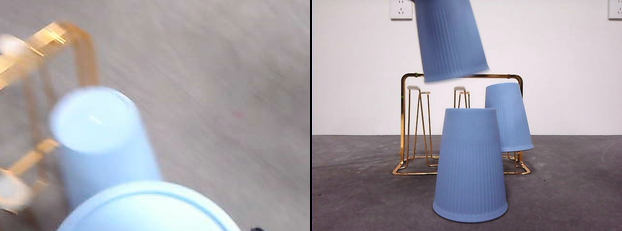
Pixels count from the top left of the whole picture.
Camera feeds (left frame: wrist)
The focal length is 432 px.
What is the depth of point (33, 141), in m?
0.460
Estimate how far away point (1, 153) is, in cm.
44.7
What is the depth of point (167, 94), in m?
0.512
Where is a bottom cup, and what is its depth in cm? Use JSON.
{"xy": [102, 136], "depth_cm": 28.1}
